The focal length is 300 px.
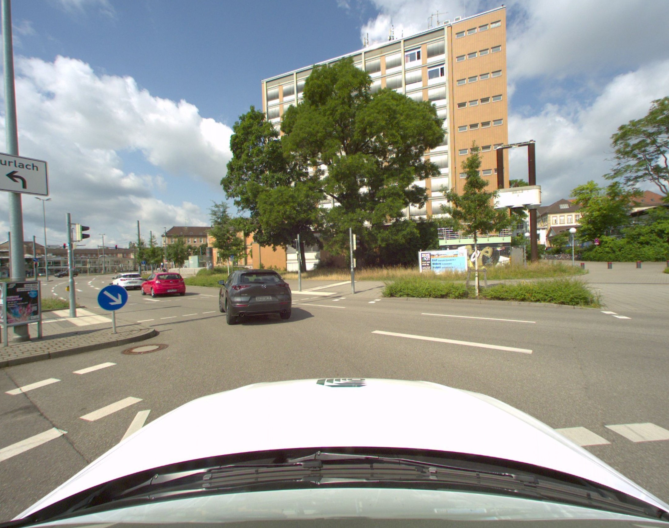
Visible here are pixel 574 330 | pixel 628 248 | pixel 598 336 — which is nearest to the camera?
pixel 598 336

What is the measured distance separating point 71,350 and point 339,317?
20.2ft

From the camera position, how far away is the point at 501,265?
19591 millimetres

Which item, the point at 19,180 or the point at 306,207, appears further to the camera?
the point at 306,207

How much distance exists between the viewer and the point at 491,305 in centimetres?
1033

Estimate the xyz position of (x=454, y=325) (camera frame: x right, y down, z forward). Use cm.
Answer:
(297, 150, 736)

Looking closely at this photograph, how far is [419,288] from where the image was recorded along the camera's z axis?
12.8 metres

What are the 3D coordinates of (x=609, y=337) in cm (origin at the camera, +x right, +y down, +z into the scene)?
(545, 143, 586)

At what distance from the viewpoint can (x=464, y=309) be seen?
9.76m

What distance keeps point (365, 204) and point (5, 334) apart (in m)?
21.9

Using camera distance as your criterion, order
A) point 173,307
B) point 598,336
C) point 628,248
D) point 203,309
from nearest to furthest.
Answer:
point 598,336
point 203,309
point 173,307
point 628,248

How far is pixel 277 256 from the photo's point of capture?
45.4 m

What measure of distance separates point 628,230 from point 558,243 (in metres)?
23.9

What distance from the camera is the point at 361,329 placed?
23.1ft

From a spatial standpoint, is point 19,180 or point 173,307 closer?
point 19,180

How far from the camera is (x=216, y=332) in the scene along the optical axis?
7340 millimetres

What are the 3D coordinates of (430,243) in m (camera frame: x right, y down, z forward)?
(9.54, -2.03, 29.63)

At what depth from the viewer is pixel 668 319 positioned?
734cm

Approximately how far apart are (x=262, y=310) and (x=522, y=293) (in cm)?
912

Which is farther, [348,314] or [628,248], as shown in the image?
[628,248]

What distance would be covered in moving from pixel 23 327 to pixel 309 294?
10.9 meters

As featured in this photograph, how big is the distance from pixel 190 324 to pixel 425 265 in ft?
58.0

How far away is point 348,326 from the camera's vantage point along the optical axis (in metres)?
7.36
